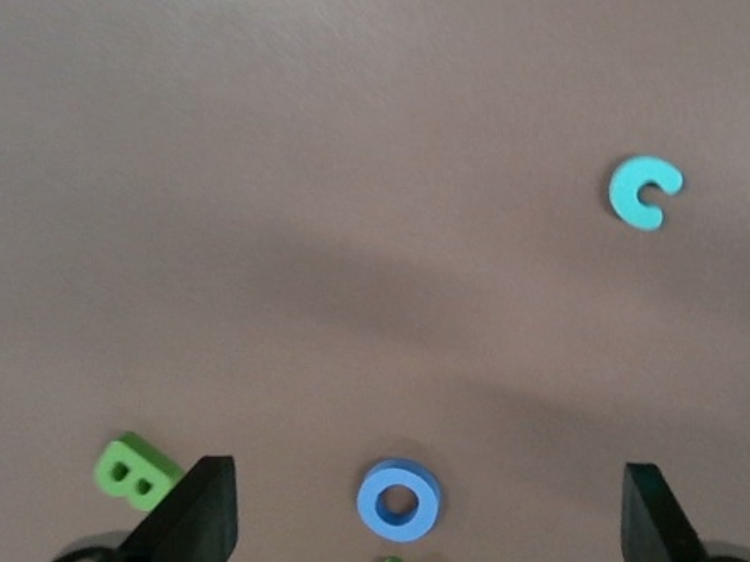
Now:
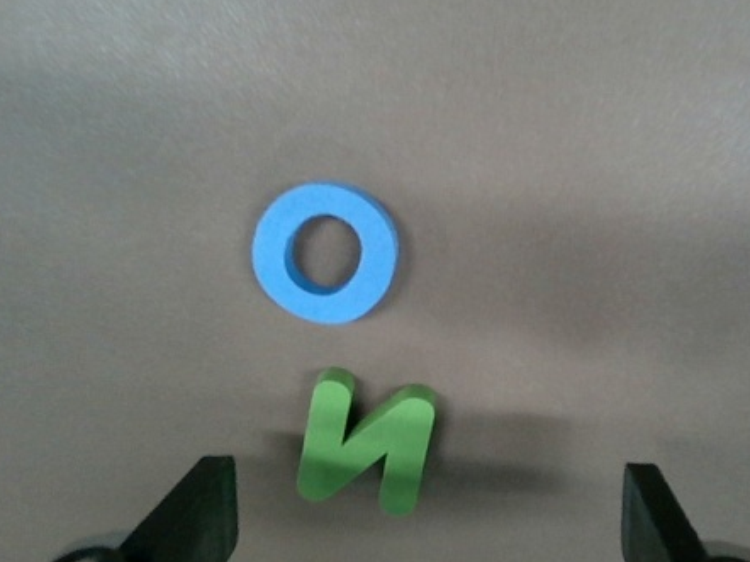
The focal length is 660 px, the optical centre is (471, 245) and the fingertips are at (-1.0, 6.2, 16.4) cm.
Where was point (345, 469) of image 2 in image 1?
out of view
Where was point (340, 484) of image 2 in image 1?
out of view
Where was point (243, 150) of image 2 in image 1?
[352, 426]
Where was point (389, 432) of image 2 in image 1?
out of view
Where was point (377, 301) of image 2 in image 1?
[426, 531]
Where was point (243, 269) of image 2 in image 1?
[351, 508]
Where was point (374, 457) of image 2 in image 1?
out of view
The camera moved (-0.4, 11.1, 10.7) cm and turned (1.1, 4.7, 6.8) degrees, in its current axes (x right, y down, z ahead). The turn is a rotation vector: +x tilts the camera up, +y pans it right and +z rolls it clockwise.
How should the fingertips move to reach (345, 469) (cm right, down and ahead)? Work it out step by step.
Match in image 1: out of view, so can't triangulate
Depth by eye ≈ 15.9 cm
Right of the camera = (x - centre x) × depth / focal length = (345 - 471) × 15.9 / 660 = -3.0 cm
Down from the camera = (y - centre y) × depth / focal length = (469 - 245) × 15.9 / 660 = 5.4 cm
From the fingertips = (right, down, depth) - fingertips = (-3.0, 5.4, 15.9) - (-1.0, 6.2, 16.4) = (-2.0, -0.8, -0.5) cm
Between the fingers? maybe
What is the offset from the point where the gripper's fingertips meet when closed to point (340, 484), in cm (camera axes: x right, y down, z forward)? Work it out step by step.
Match in image 1: out of view, so can't triangulate
Depth by eye ≈ 16.0 cm
Right of the camera = (x - centre x) × depth / focal length = (340 - 471) × 16.0 / 660 = -3.2 cm
Down from the camera = (y - centre y) × depth / focal length = (484 - 245) × 16.0 / 660 = 5.8 cm
From the fingertips = (right, down, depth) - fingertips = (-3.2, 5.8, 16.0) - (-1.0, 6.2, 16.4) = (-2.2, -0.4, -0.4) cm
Between the fingers? maybe
